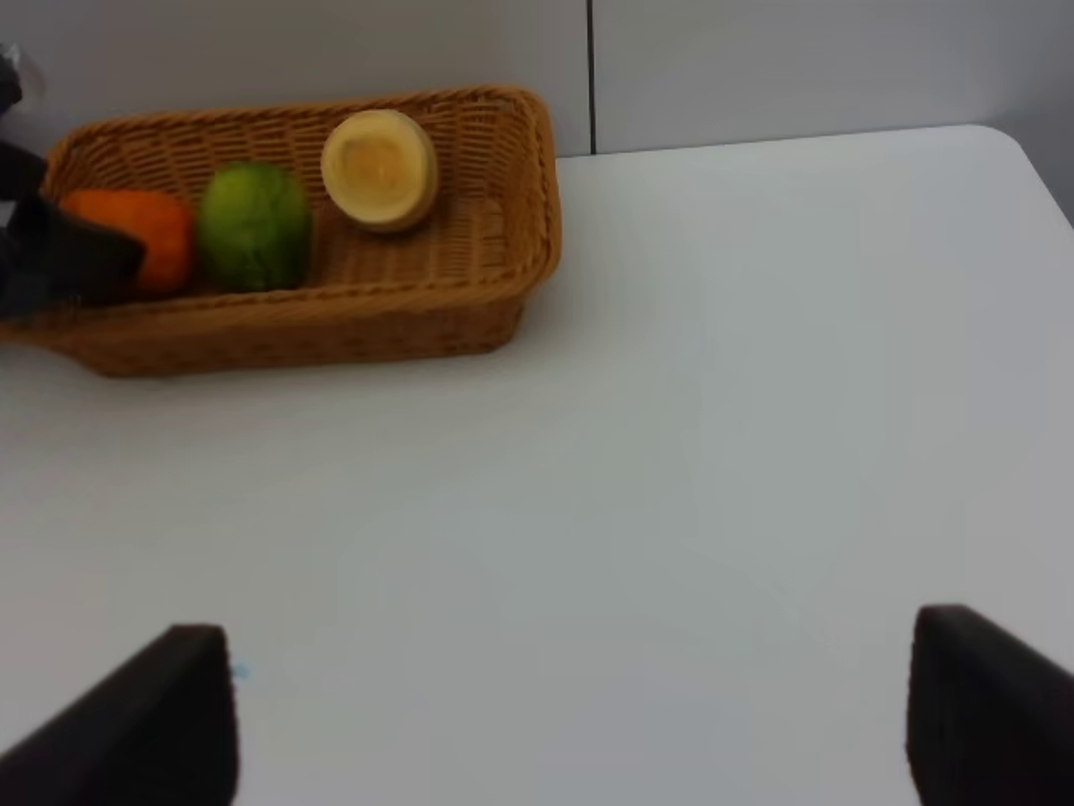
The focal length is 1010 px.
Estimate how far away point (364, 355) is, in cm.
53.9
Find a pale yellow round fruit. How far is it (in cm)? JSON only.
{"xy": [381, 168], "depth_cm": 57.0}
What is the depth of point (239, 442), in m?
0.518
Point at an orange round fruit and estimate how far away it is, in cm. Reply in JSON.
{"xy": [140, 232], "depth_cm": 52.1}
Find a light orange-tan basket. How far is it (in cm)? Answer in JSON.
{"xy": [505, 252], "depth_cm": 58.9}
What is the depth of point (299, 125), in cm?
60.1
